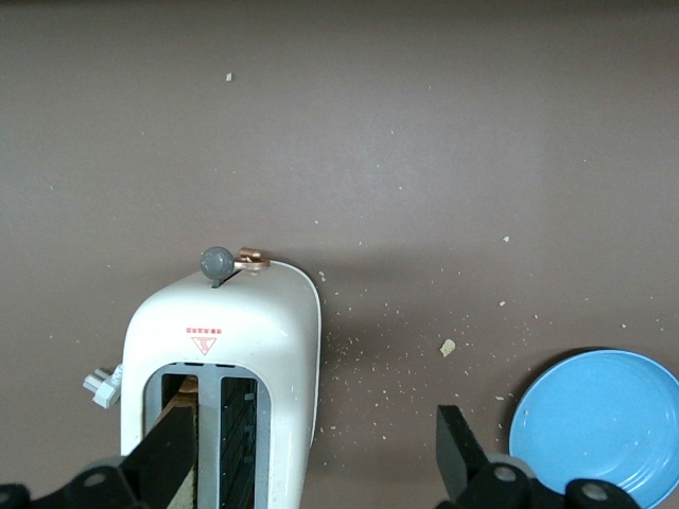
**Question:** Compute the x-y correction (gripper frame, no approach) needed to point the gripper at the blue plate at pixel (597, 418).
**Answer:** You'd move 12 in right and 6 in down.

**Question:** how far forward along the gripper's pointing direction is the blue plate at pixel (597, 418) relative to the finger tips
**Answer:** Approx. 11 in.

